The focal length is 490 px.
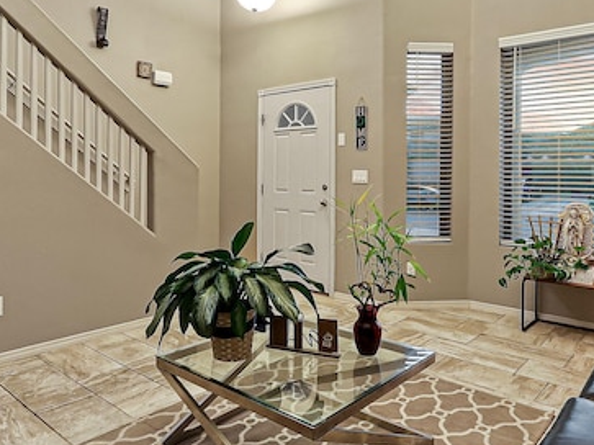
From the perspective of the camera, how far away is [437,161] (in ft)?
14.5

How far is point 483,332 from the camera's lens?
3.84m

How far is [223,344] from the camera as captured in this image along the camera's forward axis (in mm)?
2046

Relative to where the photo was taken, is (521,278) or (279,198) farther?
(279,198)

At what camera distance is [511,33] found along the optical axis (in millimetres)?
4054

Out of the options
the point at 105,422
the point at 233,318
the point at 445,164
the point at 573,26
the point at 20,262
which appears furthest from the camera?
the point at 445,164

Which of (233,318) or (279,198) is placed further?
(279,198)

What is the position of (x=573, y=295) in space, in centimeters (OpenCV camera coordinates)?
(219, 56, 401)

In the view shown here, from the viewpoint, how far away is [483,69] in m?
4.24

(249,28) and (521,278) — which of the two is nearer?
(521,278)

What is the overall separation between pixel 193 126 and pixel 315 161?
1552 millimetres

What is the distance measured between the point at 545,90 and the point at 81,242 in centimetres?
381

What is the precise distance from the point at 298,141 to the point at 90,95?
218 cm

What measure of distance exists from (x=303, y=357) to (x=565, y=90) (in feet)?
10.5

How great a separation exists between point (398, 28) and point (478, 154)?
133 cm

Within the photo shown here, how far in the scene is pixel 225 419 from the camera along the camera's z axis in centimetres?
243

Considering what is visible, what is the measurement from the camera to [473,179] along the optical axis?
438 cm

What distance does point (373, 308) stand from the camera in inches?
84.3

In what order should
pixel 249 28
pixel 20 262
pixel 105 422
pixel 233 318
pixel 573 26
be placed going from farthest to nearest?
pixel 249 28, pixel 573 26, pixel 20 262, pixel 105 422, pixel 233 318

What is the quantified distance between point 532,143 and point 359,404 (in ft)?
10.5

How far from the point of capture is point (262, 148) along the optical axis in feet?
17.4

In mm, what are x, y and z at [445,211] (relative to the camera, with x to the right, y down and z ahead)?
(1344, -111, 4479)

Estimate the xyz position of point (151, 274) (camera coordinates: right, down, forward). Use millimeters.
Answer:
(-1141, 391, 3844)
